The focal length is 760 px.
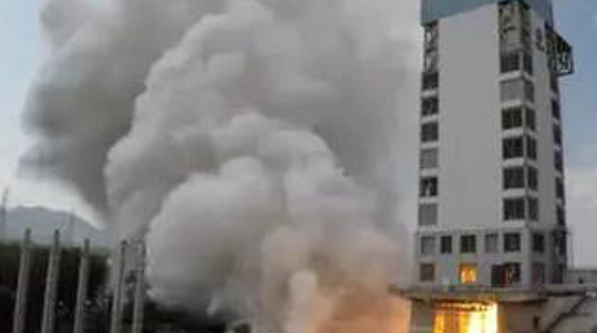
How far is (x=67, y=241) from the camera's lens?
84.1 m

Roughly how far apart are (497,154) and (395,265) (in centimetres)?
1146

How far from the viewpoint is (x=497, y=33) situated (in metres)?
48.1

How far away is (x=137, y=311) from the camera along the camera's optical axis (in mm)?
39031

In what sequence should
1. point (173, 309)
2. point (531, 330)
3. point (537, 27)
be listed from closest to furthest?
point (531, 330), point (537, 27), point (173, 309)

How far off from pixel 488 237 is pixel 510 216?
6.13ft

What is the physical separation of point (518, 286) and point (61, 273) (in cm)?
3522

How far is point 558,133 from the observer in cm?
5127

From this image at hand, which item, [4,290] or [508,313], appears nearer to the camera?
[508,313]

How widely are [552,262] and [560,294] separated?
16.4ft

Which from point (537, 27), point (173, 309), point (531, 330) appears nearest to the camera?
point (531, 330)

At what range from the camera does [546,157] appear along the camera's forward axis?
4849 cm

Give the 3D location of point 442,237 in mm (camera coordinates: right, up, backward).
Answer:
(9147, -4482, -47561)

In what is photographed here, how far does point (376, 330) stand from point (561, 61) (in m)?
23.7

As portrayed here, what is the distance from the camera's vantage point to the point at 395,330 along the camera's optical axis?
50.8 m

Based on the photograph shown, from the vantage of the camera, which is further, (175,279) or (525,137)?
(175,279)

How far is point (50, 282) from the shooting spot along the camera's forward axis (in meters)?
35.2

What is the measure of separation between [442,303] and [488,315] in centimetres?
289

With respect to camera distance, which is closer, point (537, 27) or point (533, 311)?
point (533, 311)

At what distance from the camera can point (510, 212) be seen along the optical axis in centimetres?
4503

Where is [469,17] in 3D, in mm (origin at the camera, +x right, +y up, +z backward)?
(11570, 10078, -49825)

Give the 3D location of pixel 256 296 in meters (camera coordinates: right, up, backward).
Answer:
(-2.74, -8.92, -54.02)

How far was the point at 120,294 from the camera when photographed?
37981 millimetres
